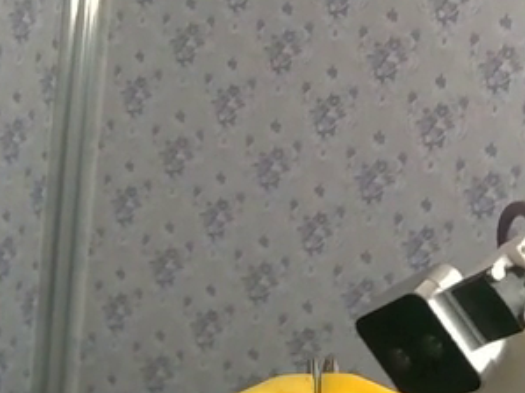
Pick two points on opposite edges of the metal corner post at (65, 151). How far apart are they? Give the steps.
True size: about 5.2 cm
Opposite edges: (49, 150), (95, 155)
Size in pixels = sqrt((95 - 49)^2 + (155 - 150)^2) = 46 px
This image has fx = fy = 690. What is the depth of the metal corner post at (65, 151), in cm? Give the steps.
Distance = focal length * true size / size in pixels = 690 * 5.2 / 46 = 78.0 cm
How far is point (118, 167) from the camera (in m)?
0.818
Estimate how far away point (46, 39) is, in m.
0.773
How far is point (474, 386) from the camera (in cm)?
23.4
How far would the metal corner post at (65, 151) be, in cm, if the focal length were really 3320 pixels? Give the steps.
Distance = focal length * true size / size in pixels = 3320 * 5.2 / 46 = 375.3 cm
